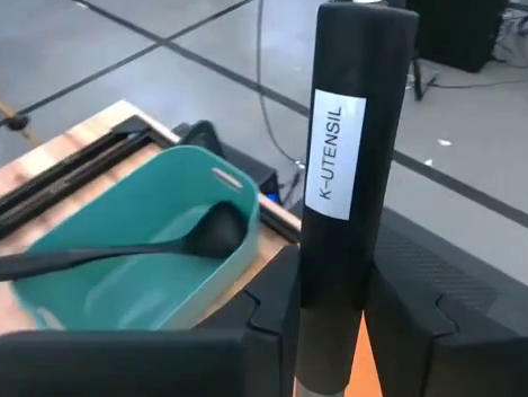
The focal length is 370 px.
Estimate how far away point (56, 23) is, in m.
3.19
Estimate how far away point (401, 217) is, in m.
0.76
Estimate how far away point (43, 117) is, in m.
2.33
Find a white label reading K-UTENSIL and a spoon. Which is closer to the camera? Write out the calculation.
White label reading K-UTENSIL: at (337, 123), depth ≈ 7.7 cm
Spoon: at (214, 237), depth ≈ 52.0 cm
Comparison: 7.7 < 52.0
Closer to the camera: white label reading K-UTENSIL
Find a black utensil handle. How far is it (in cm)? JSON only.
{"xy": [19, 265], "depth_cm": 39.5}
